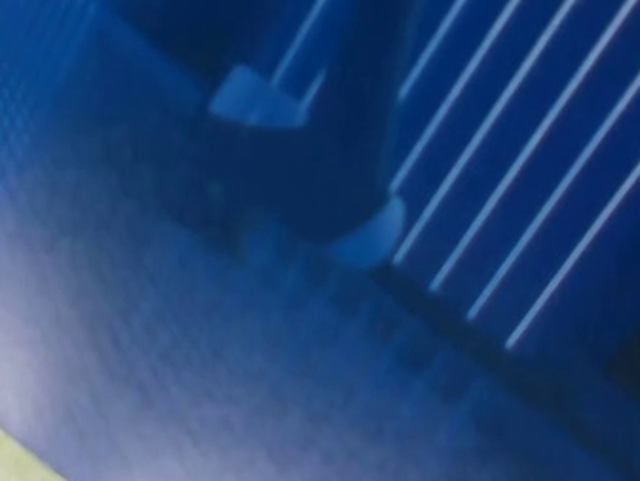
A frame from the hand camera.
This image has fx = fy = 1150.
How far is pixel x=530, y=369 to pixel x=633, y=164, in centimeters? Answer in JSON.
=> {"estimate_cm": 2.4}
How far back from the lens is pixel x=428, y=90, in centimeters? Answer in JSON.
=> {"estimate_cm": 12.2}
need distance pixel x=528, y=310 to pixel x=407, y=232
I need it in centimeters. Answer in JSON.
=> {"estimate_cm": 1.5}
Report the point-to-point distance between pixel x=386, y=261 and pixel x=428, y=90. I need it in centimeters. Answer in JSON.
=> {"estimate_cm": 1.9}
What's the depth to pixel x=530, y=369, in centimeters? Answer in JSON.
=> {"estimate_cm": 12.4}
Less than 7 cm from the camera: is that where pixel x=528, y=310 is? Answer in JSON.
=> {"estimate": false}
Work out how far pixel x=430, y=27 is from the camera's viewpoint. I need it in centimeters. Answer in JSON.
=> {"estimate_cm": 12.1}
